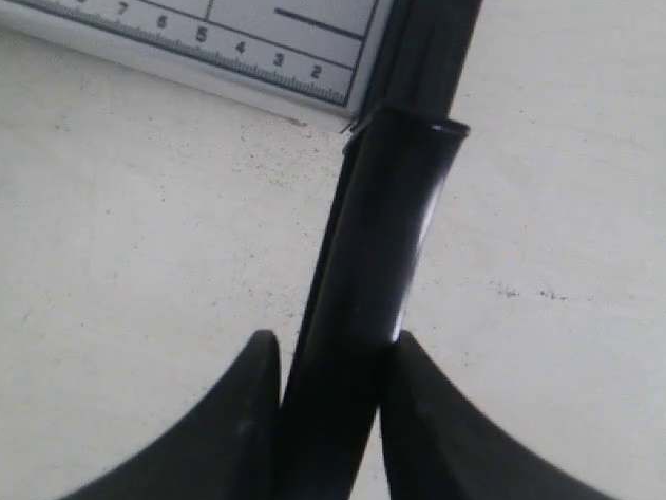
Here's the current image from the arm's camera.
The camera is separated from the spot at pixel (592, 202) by 182mm.
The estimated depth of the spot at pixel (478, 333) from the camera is 184mm.
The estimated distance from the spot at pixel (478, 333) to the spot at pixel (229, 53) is 123mm.
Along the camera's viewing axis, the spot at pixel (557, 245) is 183mm out.
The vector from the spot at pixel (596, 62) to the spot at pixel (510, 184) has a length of 51mm.
